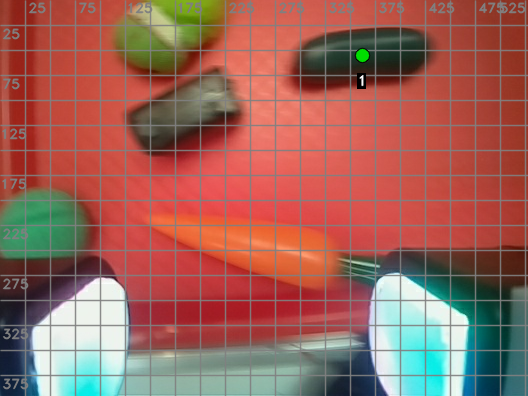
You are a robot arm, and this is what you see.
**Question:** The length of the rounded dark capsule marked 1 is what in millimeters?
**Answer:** Roughly 72 mm.

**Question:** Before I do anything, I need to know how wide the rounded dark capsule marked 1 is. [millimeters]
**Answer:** I'd put it at 27 mm.

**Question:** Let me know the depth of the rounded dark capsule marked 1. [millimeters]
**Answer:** About 168 mm.

